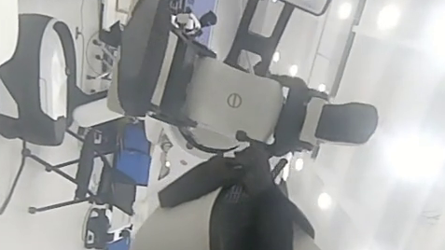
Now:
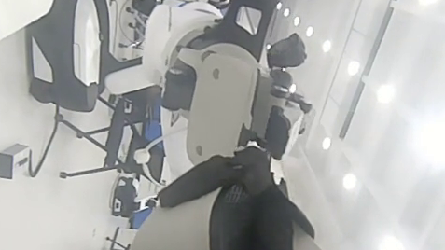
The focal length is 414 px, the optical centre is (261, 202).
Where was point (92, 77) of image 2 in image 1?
[60, 111]
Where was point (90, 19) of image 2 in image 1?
[55, 54]
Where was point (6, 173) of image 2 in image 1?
out of view
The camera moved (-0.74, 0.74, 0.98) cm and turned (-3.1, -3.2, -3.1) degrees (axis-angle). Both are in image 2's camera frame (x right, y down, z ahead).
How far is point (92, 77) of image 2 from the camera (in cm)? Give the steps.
Same point in image 1: (60, 111)
Lens distortion: small
Corrected for the turn = (60, 111) rotated by (3.1, 3.2, 3.1) degrees = (91, 80)
Parallax in y = 80 - 77 = 3 px, too small to triangulate
Depth by eye ≈ 224.6 cm
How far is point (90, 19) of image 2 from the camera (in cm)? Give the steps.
Same point in image 1: (55, 54)
Lens distortion: small
Corrected for the turn = (55, 54) rotated by (3.1, 3.2, 3.1) degrees = (88, 22)
Parallax in y = 22 - 19 = 3 px, too small to triangulate
Depth by eye ≈ 213.1 cm
